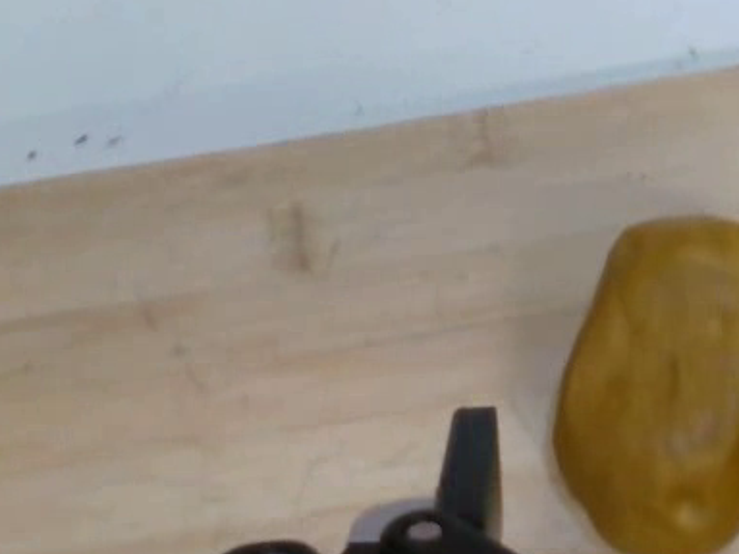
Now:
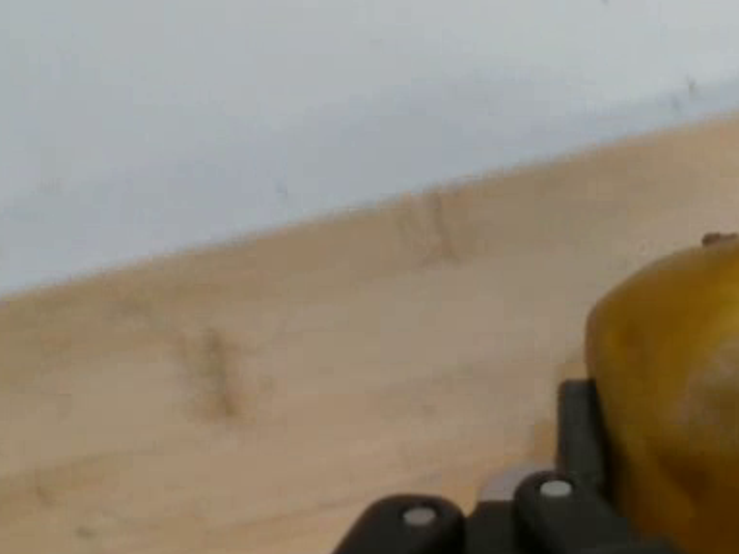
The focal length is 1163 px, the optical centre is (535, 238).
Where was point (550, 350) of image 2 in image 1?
[560, 237]
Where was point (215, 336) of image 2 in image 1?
[297, 207]
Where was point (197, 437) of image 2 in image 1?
[276, 283]
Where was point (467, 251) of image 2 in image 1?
[502, 157]
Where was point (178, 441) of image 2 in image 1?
[261, 285]
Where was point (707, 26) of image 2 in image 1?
[708, 3]
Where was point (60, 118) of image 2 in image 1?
[183, 35]
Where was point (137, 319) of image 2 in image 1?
[237, 189]
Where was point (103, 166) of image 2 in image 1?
[214, 76]
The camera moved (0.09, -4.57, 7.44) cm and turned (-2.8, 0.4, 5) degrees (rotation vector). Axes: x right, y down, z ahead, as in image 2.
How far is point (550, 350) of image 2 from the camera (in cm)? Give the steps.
In image 1: (560, 237)
Lens distortion: small
With the camera's turn undone = (560, 237) rotated by (2.8, -0.4, -5) degrees = (549, 178)
Parallax in y = 178 − 350 = -172 px
Pixels from centre = 178 − 238 = -60 px
Depth = (focal length × move down − pixels from centre × move ahead) ÷ parallax = (1163 × (-4.57) − (-60) × 7.44) ÷ (-172) = (-5314.91 − (-446.4)) ÷ (-172) = -4868.51 ÷ (-172) = 28.3 cm
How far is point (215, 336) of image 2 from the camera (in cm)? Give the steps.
In image 1: (297, 207)
Lens distortion: small
With the camera's turn undone = (297, 207) rotated by (2.8, -0.4, -5) degrees = (284, 171)
Parallax in y = 171 − 336 = -165 px
Pixels from centre = 171 − 238 = -67 px
Depth = (focal length × move down − pixels from centre × move ahead) ÷ parallax = (1163 × (-4.57) − (-67) × 7.44) ÷ (-165) = (-5314.91 − (-498.48)) ÷ (-165) = -4816.43 ÷ (-165) = 29.2 cm
